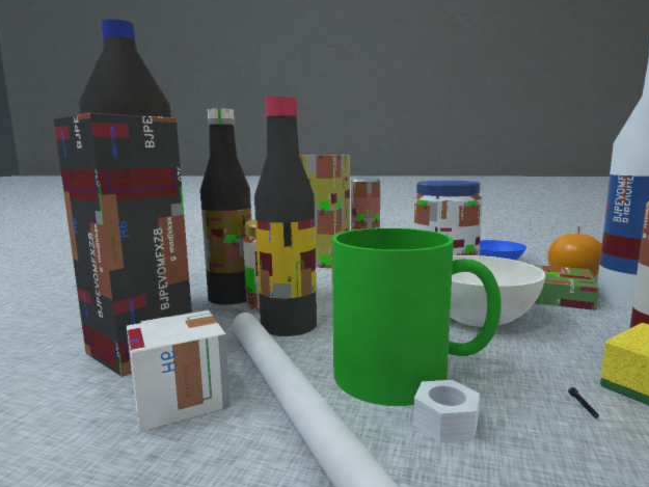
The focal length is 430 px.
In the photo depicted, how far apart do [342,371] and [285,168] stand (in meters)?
0.193

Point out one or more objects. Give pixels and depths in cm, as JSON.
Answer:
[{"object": "box", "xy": [124, 225], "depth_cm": 34.4}, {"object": "mug", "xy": [399, 312], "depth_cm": 29.6}, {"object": "nut", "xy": [443, 416], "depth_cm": 26.6}, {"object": "bottle", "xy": [224, 213], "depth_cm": 50.5}]

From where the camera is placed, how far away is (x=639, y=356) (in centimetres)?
30.6

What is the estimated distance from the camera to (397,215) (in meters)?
1.264

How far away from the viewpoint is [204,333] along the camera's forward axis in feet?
0.983

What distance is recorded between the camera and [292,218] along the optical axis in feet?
1.346

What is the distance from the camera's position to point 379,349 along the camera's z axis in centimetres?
30.4

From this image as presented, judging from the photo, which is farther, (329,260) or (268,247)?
(329,260)

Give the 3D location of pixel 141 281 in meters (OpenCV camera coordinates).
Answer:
(-0.152, 0.032, 0.361)

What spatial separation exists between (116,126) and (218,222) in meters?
0.191

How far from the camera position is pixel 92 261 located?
355mm

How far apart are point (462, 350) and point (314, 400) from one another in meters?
0.129

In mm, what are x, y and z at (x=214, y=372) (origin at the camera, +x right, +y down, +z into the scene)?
(-77, 90, 302)

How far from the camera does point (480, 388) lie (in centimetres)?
33.1

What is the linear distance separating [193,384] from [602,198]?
1.758 metres

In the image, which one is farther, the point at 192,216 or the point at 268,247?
the point at 192,216

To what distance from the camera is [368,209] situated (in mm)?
764
